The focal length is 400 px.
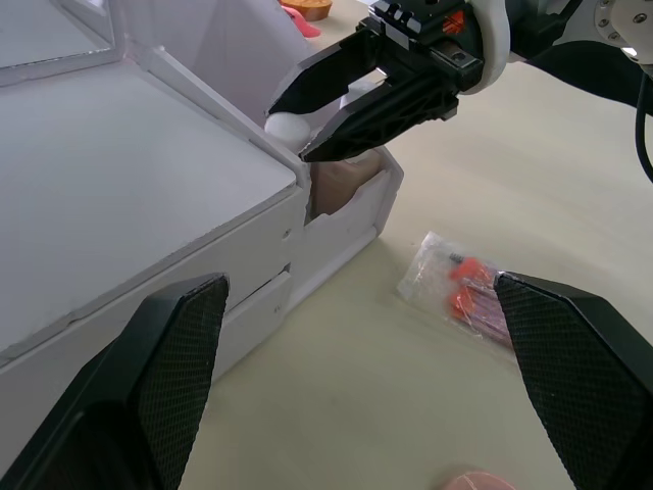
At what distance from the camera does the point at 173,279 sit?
5.26 inches

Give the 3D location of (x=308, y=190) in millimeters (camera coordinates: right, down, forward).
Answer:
(-8, -23, 174)

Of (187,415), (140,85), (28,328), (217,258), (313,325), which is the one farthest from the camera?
(313,325)

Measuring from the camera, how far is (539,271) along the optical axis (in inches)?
12.78

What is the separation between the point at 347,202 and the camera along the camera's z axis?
25.5cm

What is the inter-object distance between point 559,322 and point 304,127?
6.39 inches

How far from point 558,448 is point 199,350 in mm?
72

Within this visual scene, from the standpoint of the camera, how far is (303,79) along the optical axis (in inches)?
8.18

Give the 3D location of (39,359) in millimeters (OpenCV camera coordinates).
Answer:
(-78, 32, 107)

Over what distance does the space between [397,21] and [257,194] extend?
11.1cm

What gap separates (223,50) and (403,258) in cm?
20.9

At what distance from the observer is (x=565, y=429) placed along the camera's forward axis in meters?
0.07

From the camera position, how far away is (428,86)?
184 mm

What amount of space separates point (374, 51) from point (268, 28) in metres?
0.10

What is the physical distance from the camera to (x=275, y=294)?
7.98 inches

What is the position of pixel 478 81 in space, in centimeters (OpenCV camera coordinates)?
(7.0, -7.5, 18.7)

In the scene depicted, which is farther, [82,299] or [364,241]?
[364,241]

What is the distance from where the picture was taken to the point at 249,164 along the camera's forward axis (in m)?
0.17

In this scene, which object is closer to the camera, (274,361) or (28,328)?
(28,328)

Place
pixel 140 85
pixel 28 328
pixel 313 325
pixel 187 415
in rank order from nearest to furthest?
1. pixel 187 415
2. pixel 28 328
3. pixel 140 85
4. pixel 313 325

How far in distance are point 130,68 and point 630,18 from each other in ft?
0.83

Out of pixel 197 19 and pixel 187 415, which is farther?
pixel 197 19

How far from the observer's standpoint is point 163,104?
0.618 feet
